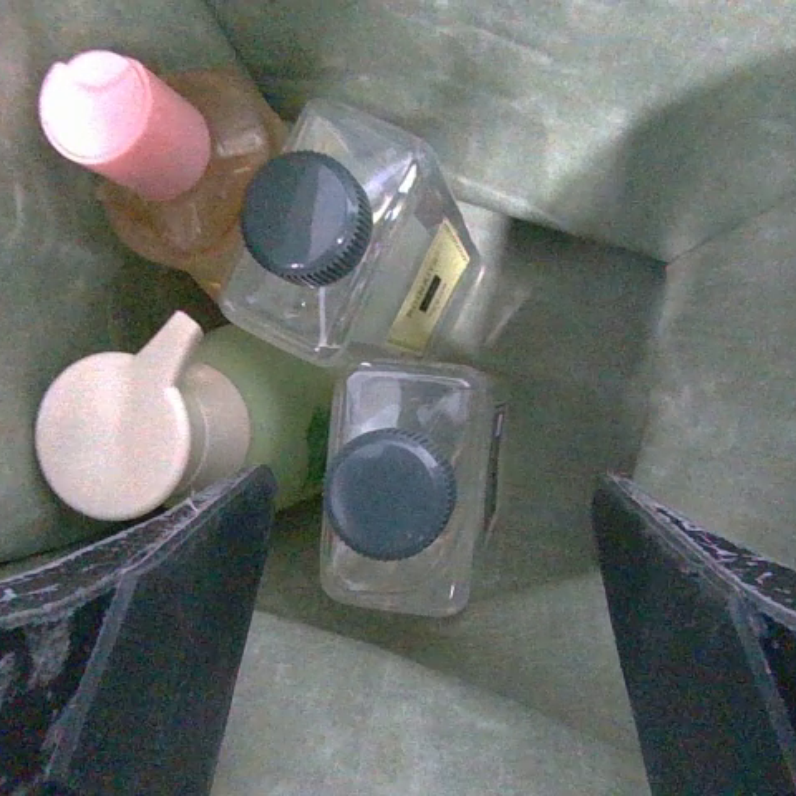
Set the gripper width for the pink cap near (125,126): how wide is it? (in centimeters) Around 2.9 cm
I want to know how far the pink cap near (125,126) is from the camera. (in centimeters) Around 16.1 cm
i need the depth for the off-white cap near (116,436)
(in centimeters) Around 18.3 cm
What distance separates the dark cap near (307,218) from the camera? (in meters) Around 0.177 m
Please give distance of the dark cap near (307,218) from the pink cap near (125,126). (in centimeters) Around 4.9 cm
